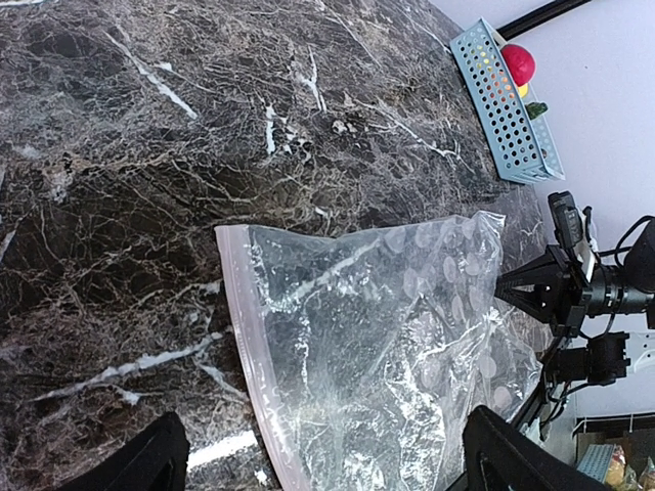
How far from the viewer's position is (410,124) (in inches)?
13.81

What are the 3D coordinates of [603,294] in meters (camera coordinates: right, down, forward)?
(0.305, 0.050, 0.289)

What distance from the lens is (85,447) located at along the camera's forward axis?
11.6 cm

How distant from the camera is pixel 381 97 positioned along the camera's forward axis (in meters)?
0.33

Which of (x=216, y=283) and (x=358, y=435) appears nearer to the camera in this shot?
(x=216, y=283)

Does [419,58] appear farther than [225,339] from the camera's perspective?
Yes

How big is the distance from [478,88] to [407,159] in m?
0.30

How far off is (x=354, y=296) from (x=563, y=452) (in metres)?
0.72

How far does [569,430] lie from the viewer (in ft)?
1.92

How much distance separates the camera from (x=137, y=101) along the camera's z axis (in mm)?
169

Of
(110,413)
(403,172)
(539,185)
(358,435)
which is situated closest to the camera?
(110,413)

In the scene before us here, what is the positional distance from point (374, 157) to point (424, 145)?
0.10m

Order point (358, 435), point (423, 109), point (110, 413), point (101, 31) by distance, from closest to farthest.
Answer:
point (110, 413) → point (101, 31) → point (358, 435) → point (423, 109)

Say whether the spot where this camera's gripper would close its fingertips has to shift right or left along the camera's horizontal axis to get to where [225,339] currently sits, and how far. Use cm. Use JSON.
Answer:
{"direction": "left", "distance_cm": 5.1}

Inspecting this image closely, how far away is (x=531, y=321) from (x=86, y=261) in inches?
22.54

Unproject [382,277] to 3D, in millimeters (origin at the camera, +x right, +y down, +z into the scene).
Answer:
(48, 23, 263)

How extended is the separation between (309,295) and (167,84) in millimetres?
158

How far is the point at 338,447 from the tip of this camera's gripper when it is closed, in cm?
13.5

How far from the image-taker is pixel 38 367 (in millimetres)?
113

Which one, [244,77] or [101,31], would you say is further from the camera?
[244,77]

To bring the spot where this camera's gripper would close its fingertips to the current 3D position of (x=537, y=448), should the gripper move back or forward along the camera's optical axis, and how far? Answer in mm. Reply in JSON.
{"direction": "back", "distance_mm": 30}

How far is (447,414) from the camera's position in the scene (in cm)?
28.0

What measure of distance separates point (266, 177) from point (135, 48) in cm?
12.1

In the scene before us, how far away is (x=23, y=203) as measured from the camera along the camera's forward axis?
0.12 metres

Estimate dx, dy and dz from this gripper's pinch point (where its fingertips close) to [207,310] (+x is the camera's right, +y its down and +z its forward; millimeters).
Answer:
(-60, -21, 81)

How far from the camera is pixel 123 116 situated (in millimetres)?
163

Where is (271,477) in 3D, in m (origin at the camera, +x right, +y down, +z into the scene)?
(-0.027, 0.132, 0.170)
